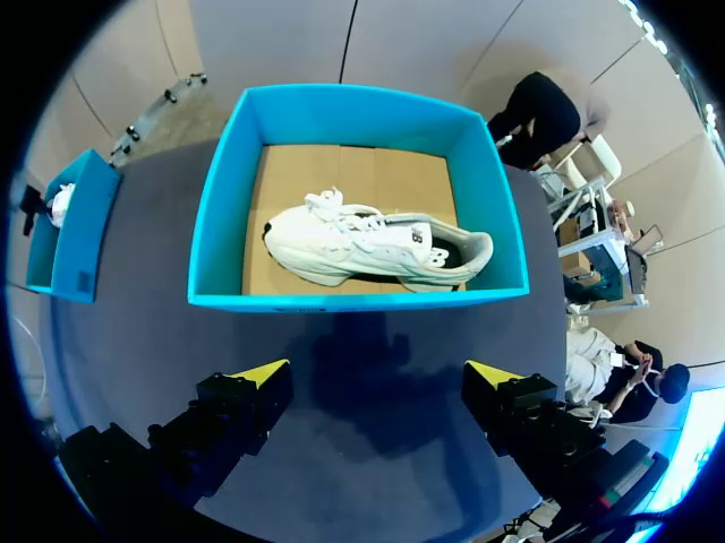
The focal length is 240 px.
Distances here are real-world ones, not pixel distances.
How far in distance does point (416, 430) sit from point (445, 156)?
1.659 feet

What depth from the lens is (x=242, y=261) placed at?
0.313 m

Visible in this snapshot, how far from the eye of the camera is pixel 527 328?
16.07 inches

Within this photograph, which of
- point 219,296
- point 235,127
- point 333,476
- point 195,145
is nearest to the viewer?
point 219,296

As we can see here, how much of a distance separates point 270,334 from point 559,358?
599 millimetres

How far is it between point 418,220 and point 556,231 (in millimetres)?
1283

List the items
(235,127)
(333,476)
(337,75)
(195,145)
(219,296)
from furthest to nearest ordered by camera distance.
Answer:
1. (337,75)
2. (195,145)
3. (333,476)
4. (235,127)
5. (219,296)

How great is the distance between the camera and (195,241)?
7.07 inches

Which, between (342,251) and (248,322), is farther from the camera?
(248,322)

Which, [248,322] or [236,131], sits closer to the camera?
[236,131]

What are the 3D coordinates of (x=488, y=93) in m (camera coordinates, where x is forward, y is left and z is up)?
(1.187, -0.790, 1.327)

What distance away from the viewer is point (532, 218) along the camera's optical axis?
0.469 meters

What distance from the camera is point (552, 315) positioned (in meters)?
0.433

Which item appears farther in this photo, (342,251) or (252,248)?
(252,248)

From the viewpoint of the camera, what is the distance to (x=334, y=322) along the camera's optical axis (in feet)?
1.092

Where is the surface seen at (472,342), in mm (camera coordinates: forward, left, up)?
(374, -161, -109)

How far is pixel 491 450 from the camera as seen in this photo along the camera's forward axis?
34.5 cm

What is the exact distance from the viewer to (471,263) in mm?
274

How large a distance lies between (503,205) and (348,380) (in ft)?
1.085

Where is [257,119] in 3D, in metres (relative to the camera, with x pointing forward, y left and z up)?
(0.281, 0.192, 0.253)

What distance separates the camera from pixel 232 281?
276 mm

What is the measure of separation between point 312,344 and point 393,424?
0.178 metres

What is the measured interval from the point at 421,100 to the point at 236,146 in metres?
0.273
